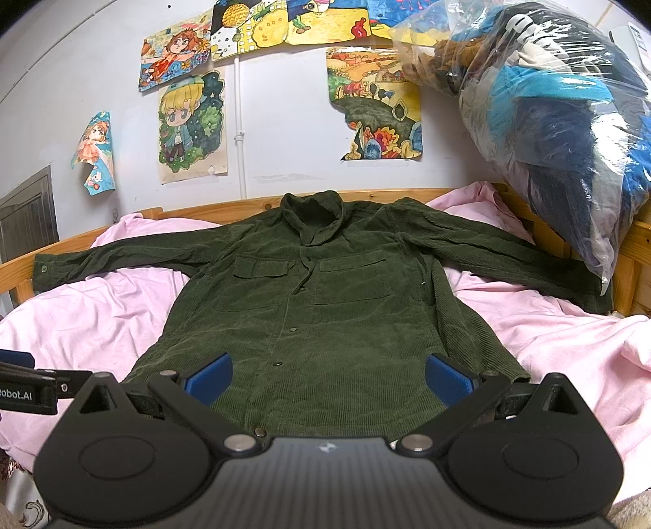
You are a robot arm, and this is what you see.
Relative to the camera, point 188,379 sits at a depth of 8.8 centimeters.
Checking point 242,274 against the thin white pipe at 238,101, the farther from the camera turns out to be the thin white pipe at 238,101.
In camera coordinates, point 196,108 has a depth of 78.0 centimeters.
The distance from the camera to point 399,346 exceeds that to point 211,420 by 34.9 centimeters.
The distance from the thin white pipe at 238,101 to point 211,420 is 95.7 centimeters.
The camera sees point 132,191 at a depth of 88.2 centimeters.
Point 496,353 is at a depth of 30.2 centimeters.
